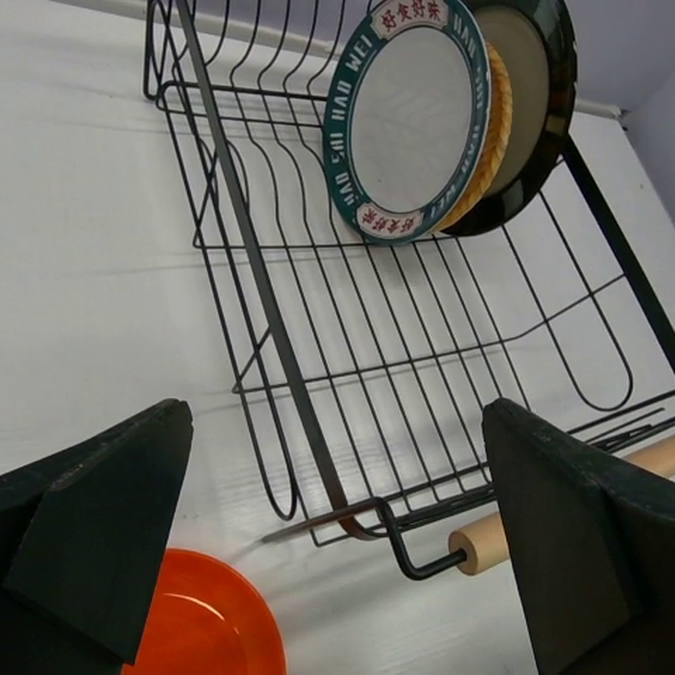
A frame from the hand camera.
To bring the tan woven plate at (502,101) to the middle of the view, should the image content be dragged right or left? left
Does the part of the tan woven plate at (502,101) fall inside the right half of the frame? yes
From the middle of the image, which direction, left or right, should a sideways sweep go so that it meets the orange plate at (211,625) on its way to the border? left
